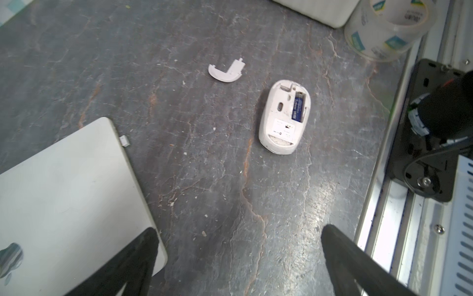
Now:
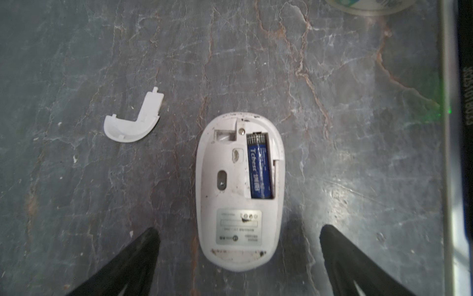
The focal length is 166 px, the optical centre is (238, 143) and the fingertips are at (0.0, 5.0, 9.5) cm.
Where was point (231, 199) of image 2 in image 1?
[282, 116]
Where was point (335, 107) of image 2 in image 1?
[338, 98]
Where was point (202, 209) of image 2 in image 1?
[268, 116]
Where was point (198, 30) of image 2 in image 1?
[271, 35]
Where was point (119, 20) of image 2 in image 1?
[222, 13]
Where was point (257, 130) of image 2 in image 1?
[301, 91]
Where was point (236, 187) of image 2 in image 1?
[286, 111]
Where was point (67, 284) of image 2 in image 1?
[172, 144]
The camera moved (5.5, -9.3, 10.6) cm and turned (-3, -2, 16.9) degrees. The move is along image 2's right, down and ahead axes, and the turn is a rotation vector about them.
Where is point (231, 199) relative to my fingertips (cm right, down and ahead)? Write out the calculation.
Same point in image 1: (282, 116)
Lens distortion: small
With the camera's turn undone = (282, 116) rotated by (3, 2, -16.9) degrees = (277, 94)
Shift in y = 94 - 199 = -105 px
Pixels from centre = 94 - 143 = -49 px
Depth = (focal length * move down - pixels from centre * move ahead) / shift = (166 * (-9.3) - (-49) * 10.6) / (-105) = (-1543.8 - (-519.4)) / (-105) = -1024.4 / (-105) = 9.8 cm
Right of the camera ~ -0.4 cm
Down from the camera ~ 3.1 cm
Offset = (right, down, depth) - fingertips = (-0.4, 3.1, 9.8) - (0.0, 5.0, 9.5) = (-0.4, -1.9, 0.3) cm
Is that point where the fingertips would close? maybe
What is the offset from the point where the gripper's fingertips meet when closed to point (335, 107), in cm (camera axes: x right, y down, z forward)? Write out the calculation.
Same point in image 1: (338, 98)
Lens distortion: small
With the camera's turn undone = (338, 98) rotated by (3, 2, -16.9) degrees = (329, 58)
Shift in y = 58 - 107 = -49 px
Pixels from centre = 58 - 143 = -85 px
Depth = (focal length * move down - pixels from centre * move ahead) / shift = (166 * (-9.3) - (-85) * 10.6) / (-49) = (-1543.8 - (-901)) / (-49) = -642.8 / (-49) = 13.1 cm
Right of the camera ~ 7.7 cm
Down from the camera ~ -2.6 cm
Offset = (right, down, depth) - fingertips = (7.7, -2.6, 13.1) - (0.0, 5.0, 9.5) = (7.7, -7.6, 3.6) cm
Is that point where the fingertips would close? no
